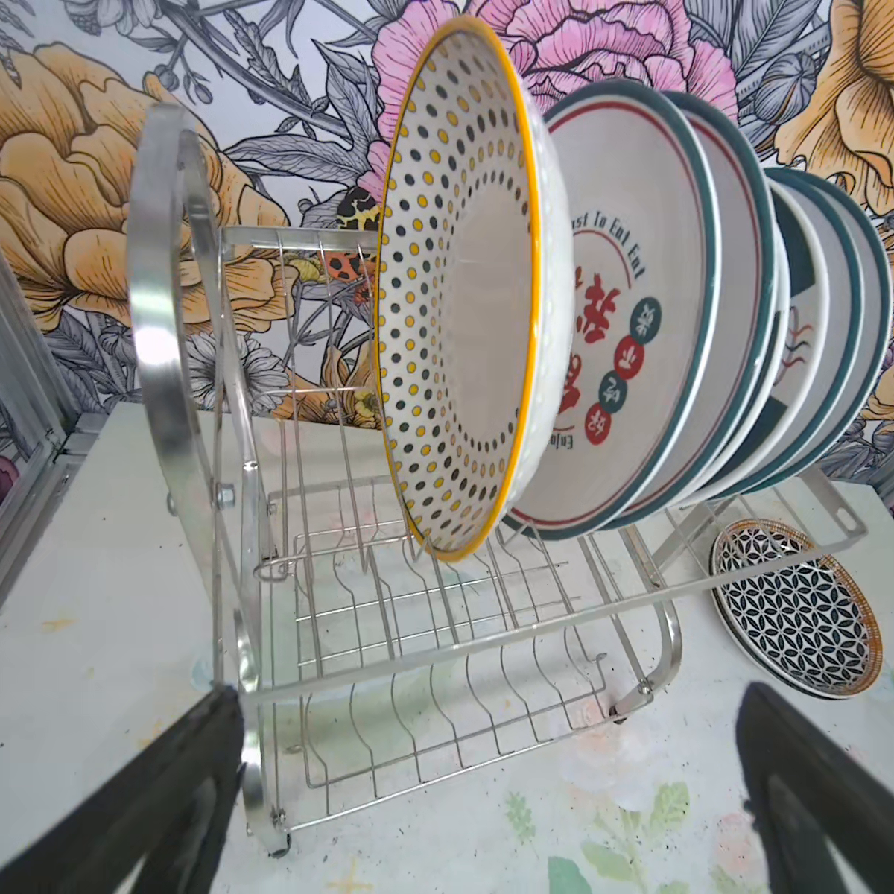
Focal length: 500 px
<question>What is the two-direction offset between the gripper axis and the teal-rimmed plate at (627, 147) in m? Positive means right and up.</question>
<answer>0.061, 0.093</answer>
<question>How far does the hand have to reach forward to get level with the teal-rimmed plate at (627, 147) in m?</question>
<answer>0.183</answer>
